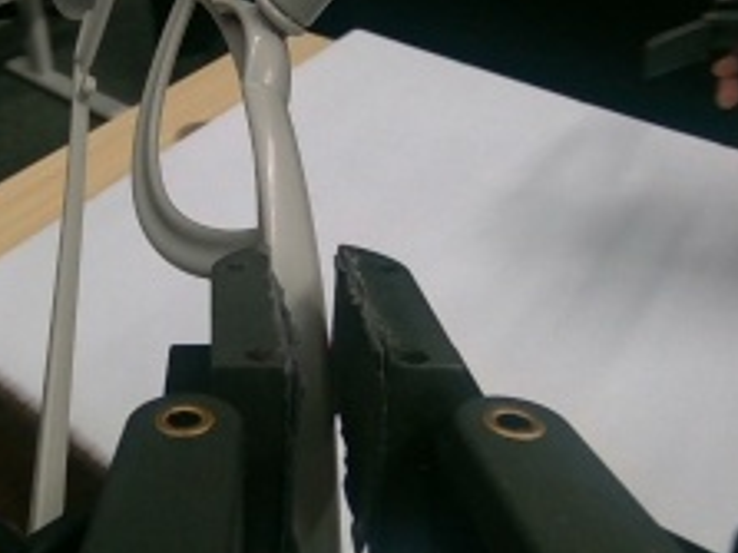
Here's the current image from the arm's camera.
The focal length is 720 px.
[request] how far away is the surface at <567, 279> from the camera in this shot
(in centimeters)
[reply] 53.3 centimeters
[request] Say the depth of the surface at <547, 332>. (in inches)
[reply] 19.3 inches
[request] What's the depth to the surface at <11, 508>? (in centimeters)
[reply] 32.8 centimeters
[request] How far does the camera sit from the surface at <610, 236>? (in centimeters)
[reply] 57.6 centimeters
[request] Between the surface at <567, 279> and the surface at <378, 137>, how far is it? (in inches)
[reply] 8.2 inches
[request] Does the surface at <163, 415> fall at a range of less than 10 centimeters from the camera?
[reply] Yes
